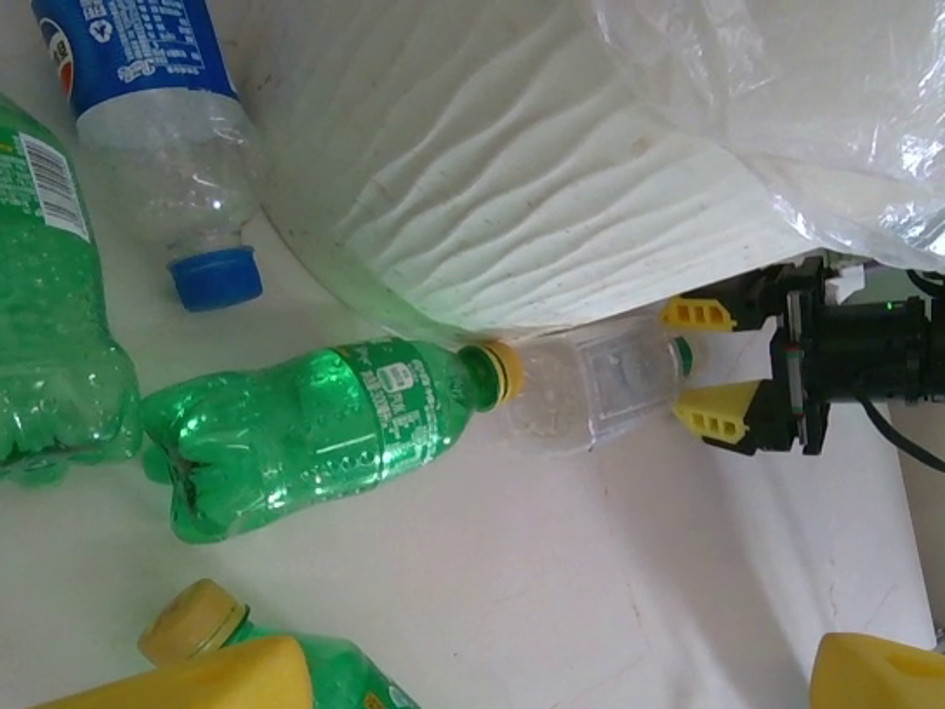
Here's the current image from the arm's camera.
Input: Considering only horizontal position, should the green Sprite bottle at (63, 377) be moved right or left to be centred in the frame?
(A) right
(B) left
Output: (A)
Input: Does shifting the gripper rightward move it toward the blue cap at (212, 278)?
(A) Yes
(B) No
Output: (B)
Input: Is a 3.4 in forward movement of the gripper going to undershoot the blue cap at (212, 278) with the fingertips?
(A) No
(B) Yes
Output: (B)
